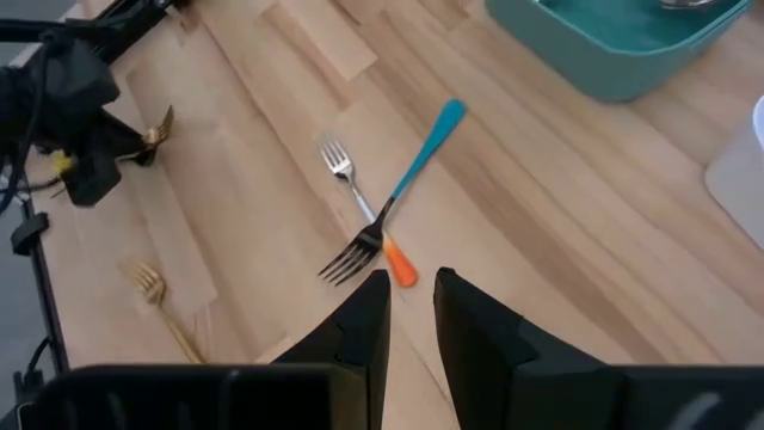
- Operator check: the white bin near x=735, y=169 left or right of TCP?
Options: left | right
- right
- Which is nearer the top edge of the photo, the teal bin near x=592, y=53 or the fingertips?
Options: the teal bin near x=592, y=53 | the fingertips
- the teal bin near x=592, y=53
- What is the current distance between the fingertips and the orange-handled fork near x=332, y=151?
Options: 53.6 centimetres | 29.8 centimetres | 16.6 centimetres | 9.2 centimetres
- 29.8 centimetres
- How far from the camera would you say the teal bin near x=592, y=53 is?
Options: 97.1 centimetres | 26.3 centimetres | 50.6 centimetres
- 26.3 centimetres
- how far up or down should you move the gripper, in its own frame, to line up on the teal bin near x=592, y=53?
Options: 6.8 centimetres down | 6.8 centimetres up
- 6.8 centimetres up
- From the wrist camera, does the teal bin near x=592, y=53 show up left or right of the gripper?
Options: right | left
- right
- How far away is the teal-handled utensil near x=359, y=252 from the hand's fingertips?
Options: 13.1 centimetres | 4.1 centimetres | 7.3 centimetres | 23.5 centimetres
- 23.5 centimetres
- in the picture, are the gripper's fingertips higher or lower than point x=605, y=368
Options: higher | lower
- higher
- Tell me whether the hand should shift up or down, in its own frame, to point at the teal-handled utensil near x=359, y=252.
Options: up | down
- down
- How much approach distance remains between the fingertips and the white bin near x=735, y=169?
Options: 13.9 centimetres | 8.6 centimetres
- 13.9 centimetres
